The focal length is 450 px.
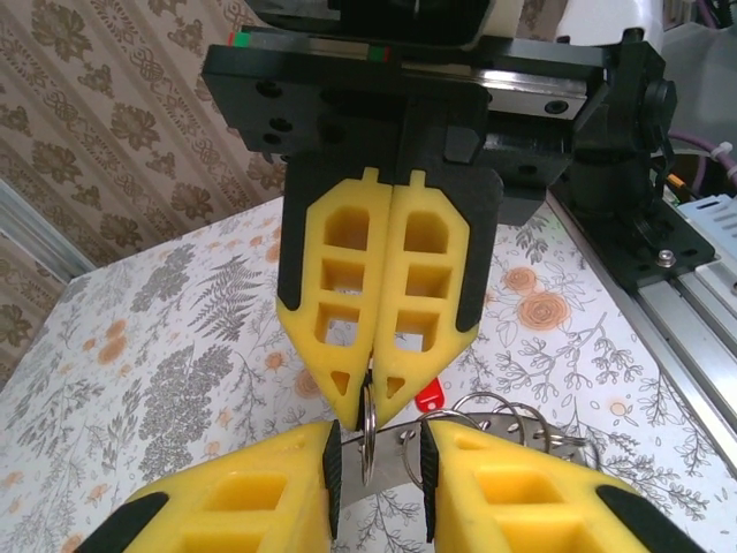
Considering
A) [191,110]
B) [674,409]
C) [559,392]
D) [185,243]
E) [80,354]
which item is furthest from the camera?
[185,243]

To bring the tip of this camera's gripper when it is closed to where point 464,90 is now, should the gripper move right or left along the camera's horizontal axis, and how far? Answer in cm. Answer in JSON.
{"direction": "right", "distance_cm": 2.1}

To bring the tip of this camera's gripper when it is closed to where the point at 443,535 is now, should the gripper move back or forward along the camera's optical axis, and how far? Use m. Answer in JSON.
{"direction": "back", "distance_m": 0.020}

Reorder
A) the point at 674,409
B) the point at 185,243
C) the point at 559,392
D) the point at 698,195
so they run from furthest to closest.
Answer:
the point at 185,243, the point at 698,195, the point at 559,392, the point at 674,409

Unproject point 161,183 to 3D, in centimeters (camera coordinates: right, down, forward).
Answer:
(-33.2, -14.7, 70.2)

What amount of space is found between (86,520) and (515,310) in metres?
0.407

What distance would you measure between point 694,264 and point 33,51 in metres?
0.764

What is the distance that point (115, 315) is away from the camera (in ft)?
1.980

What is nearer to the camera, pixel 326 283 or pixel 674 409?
pixel 326 283

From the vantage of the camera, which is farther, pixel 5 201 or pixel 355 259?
pixel 5 201

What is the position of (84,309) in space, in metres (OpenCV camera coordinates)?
(-0.419, 0.047, 0.647)

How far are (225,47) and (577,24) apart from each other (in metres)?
0.296

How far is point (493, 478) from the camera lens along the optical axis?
0.229ft

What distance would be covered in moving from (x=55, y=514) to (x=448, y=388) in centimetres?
36.9

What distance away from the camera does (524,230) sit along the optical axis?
1.424 ft

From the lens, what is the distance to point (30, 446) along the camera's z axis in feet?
1.563

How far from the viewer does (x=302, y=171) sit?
10.8cm

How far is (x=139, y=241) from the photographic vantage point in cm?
77.2

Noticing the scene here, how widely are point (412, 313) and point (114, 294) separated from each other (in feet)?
2.166

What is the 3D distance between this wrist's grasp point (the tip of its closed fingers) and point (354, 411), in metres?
0.019

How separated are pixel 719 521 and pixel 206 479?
0.924 feet

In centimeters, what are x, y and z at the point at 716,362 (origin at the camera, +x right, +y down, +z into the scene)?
(22.3, 5.5, 28.8)

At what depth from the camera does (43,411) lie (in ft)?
1.675

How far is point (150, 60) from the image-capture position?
582mm

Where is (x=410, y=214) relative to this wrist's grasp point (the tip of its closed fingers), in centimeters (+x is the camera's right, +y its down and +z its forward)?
(0.7, -4.9, 1.4)

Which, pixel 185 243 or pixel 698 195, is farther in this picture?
pixel 185 243

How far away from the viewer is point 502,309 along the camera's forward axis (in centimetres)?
37.9
